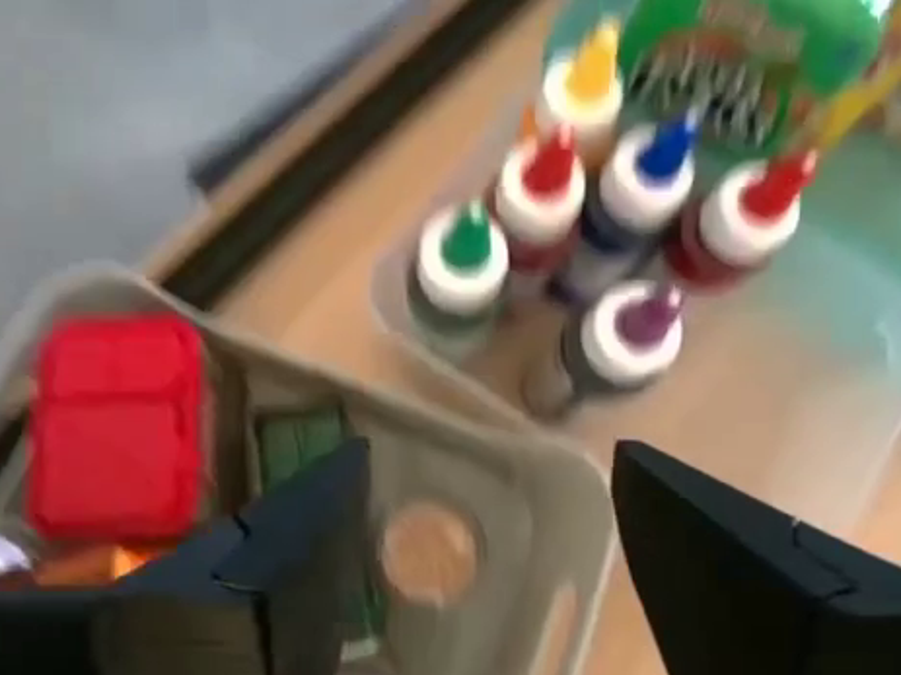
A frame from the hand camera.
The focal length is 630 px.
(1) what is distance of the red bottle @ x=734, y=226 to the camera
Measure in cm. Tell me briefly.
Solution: Roughly 20.5 cm from the viewpoint.
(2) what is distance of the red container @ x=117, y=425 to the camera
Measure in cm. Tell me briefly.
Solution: Roughly 18.3 cm from the viewpoint.
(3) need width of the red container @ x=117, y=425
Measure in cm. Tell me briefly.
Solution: 5.0 cm
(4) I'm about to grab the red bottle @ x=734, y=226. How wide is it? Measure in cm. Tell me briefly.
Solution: Around 2.8 cm, I'd say.
